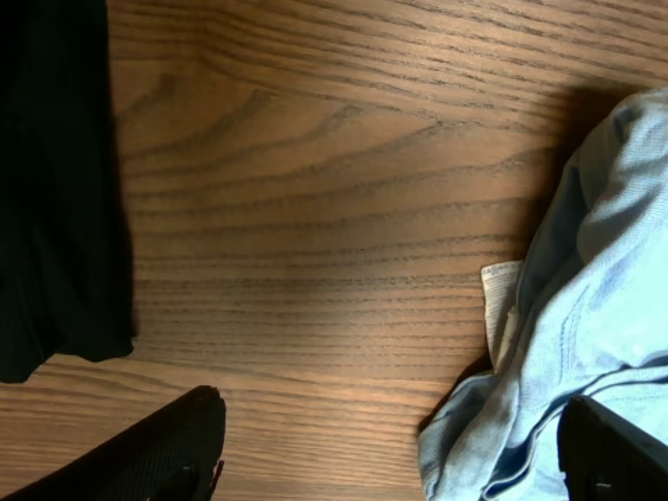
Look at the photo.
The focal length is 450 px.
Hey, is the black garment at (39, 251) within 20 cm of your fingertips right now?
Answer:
Yes.
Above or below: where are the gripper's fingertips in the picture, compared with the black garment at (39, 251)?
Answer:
Below.
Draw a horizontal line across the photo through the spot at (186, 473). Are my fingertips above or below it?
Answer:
Above.
